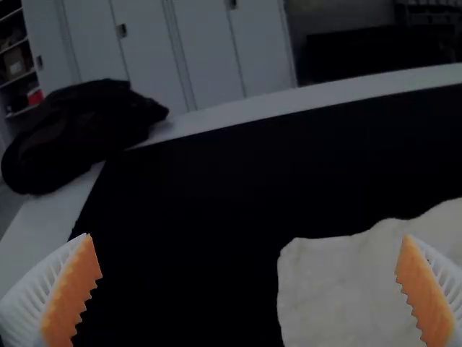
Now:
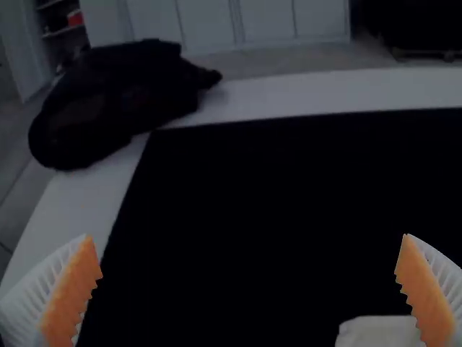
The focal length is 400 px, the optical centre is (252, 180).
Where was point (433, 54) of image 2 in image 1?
hidden
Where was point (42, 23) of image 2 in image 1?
[4, 103]
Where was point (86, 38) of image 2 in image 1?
hidden
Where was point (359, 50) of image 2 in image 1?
hidden
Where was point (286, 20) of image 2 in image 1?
[234, 83]
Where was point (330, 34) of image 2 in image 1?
[278, 91]
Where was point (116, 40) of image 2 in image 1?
hidden
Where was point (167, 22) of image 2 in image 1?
hidden
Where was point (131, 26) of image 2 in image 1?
hidden
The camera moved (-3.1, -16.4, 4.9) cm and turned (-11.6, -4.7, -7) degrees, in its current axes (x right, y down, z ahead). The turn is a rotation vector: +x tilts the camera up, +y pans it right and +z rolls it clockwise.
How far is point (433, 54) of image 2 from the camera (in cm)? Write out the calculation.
Match in image 1: hidden, so can't triangulate
Estimated depth ~ 290.9 cm
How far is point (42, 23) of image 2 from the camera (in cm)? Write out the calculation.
Match in image 1: (4, 103)
Lens distortion: too large to triangulate
Estimated depth ~ 314.6 cm
